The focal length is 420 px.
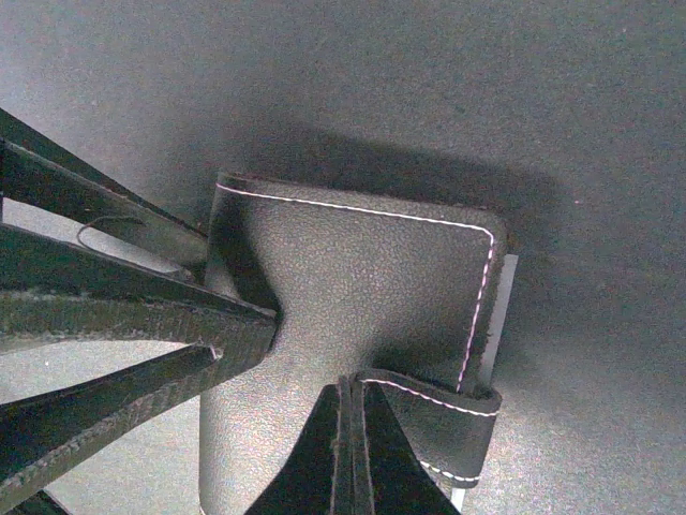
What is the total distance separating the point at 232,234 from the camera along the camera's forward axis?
0.107 meters

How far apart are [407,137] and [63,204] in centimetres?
8.2

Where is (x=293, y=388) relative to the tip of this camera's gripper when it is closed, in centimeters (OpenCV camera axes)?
(-1.5, 0.0, 1.3)

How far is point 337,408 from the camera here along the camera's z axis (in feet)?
0.261

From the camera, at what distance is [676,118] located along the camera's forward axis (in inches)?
3.38

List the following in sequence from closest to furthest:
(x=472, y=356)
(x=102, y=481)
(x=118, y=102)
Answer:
(x=472, y=356)
(x=118, y=102)
(x=102, y=481)

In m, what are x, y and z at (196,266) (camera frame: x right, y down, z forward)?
(-0.040, 0.002, 0.119)

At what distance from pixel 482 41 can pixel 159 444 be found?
0.164 m

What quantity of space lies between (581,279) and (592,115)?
0.121 feet

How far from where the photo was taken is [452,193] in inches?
4.06

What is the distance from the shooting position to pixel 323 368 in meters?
0.105

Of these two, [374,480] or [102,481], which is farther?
[102,481]

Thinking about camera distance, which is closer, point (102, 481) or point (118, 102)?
point (118, 102)

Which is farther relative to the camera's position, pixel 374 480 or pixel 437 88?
pixel 437 88

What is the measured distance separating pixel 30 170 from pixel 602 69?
0.403 ft

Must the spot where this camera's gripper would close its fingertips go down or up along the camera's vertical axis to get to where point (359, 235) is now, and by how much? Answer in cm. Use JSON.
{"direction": "up", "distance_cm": 3.9}

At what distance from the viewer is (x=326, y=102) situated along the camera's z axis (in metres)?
0.109

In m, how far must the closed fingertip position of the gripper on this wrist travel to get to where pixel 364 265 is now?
0.032

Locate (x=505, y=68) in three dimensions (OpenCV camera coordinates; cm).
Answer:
(3.8, -4.3, 9.4)

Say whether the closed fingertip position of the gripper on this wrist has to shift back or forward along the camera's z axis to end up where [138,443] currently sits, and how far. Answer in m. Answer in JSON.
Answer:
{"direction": "forward", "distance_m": 0.060}

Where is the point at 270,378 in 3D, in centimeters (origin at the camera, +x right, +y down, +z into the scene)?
(-1.8, 3.2, 11.1)

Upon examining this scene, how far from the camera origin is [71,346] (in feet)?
0.524

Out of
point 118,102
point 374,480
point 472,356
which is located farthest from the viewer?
point 118,102

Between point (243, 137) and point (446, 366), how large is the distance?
0.268 ft

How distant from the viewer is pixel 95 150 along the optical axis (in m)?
0.138

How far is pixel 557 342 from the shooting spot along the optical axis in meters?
0.101
